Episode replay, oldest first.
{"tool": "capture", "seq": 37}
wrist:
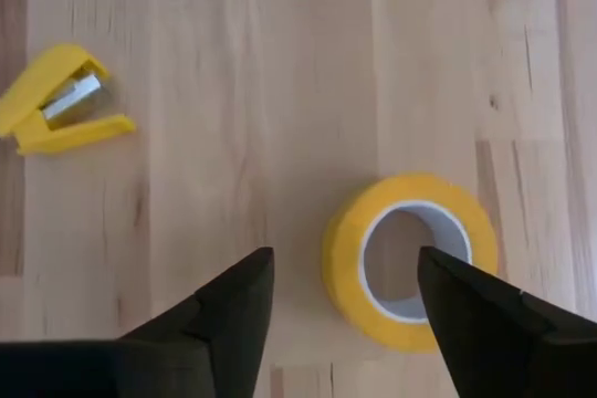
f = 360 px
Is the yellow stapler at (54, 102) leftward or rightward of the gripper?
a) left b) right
a
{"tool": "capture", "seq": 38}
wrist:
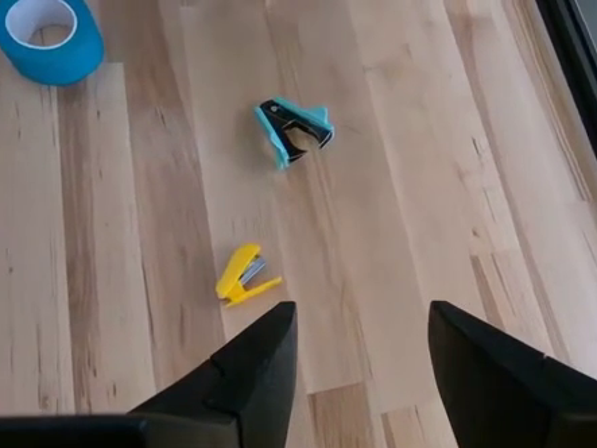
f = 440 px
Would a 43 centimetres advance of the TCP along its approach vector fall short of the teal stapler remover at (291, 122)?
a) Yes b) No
b
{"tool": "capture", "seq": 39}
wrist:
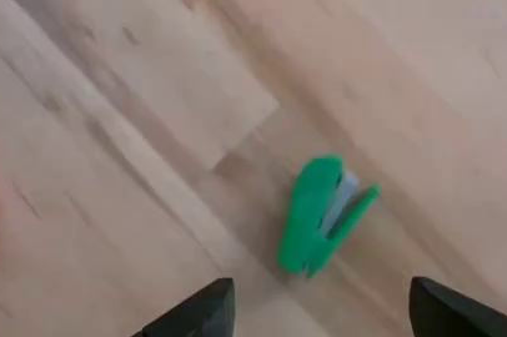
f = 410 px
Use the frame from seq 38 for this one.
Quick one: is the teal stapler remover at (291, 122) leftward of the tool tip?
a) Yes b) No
a
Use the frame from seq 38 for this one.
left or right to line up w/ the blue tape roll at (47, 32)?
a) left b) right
a
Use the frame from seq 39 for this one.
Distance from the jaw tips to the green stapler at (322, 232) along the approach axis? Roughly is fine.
2 centimetres
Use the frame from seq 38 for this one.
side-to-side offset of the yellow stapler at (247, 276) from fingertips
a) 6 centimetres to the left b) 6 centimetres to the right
a
